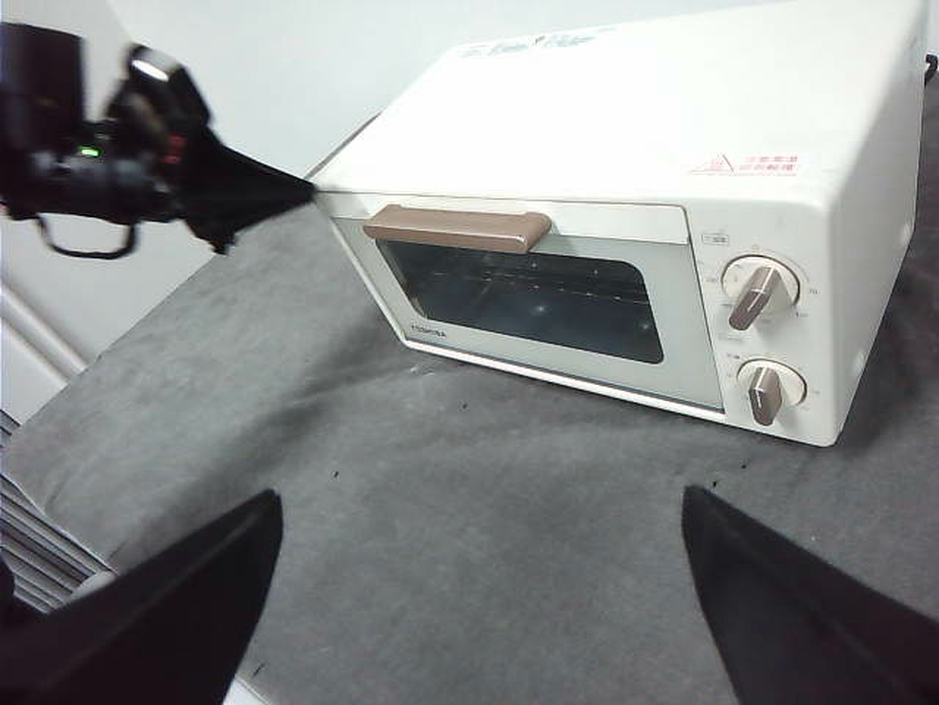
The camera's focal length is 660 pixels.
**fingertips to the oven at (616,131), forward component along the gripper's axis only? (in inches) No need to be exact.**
12

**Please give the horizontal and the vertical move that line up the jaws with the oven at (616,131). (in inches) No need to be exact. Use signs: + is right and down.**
(3, -2)

